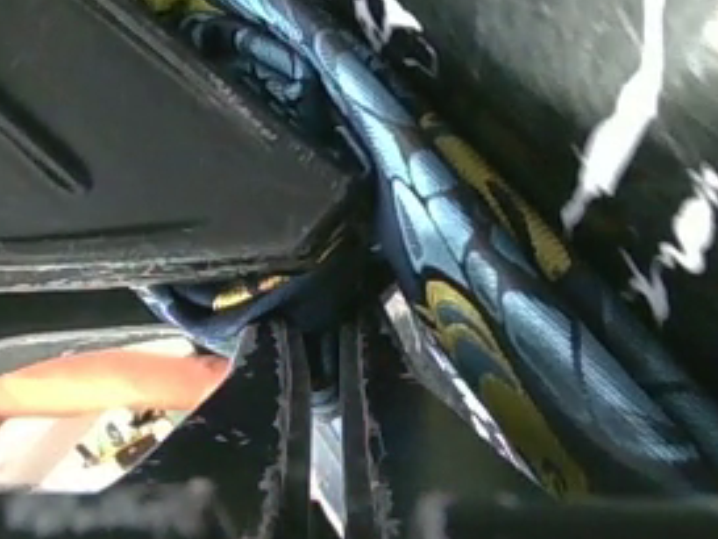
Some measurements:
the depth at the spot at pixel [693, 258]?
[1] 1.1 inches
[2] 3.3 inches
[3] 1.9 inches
2
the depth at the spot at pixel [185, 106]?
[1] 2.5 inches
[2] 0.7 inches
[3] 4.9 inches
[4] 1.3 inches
3
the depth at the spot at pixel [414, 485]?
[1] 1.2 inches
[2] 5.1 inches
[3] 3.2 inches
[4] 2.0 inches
3
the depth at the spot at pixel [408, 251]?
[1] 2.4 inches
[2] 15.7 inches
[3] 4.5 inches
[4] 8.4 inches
3
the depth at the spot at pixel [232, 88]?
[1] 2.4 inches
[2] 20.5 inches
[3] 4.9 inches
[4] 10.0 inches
3
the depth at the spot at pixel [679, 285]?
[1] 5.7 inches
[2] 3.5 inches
2
